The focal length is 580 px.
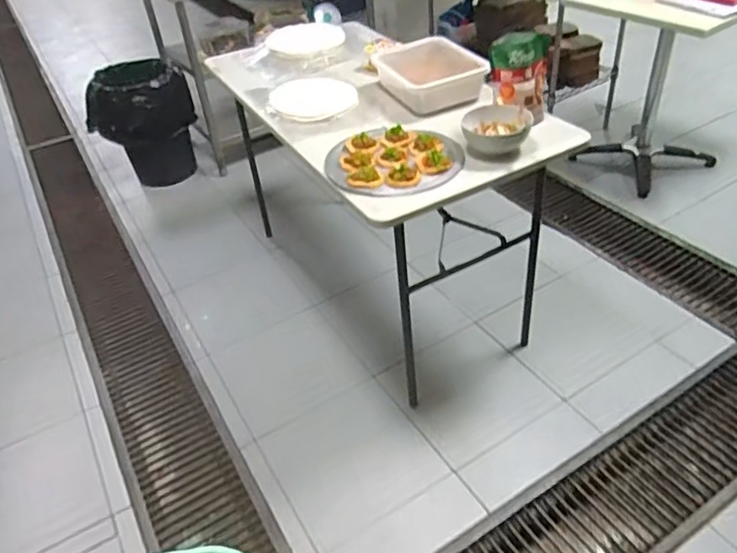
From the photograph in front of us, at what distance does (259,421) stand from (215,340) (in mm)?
453

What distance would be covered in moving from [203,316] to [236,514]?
2.645 ft

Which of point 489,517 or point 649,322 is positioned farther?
point 649,322

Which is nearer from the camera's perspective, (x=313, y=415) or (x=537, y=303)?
(x=313, y=415)

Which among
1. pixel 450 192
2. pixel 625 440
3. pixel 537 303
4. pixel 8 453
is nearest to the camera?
pixel 450 192

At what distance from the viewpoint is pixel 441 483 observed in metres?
1.608

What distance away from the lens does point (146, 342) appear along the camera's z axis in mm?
2247

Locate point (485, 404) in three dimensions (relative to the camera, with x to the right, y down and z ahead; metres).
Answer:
(0.366, 0.399, 1.809)

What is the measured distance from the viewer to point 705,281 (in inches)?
92.82

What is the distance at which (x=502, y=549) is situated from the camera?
1.455 metres

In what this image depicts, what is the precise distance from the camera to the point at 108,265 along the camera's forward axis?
264.5 centimetres

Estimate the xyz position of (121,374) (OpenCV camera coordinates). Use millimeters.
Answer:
(-917, 365, 2165)

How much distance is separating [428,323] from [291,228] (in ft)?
2.626

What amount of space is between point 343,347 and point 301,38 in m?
1.143

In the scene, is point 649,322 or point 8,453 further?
point 649,322

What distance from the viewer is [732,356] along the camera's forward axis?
1938 mm

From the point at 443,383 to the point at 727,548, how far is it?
84.2cm

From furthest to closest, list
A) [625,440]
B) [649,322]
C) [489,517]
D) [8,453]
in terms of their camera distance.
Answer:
1. [649,322]
2. [8,453]
3. [625,440]
4. [489,517]

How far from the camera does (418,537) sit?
4.885 feet

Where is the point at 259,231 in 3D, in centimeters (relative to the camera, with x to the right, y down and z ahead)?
(-50.8, -21.1, 271.5)

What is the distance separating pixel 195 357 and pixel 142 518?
616mm

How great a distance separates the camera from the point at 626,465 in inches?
63.62

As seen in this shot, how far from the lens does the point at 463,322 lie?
6.873 ft
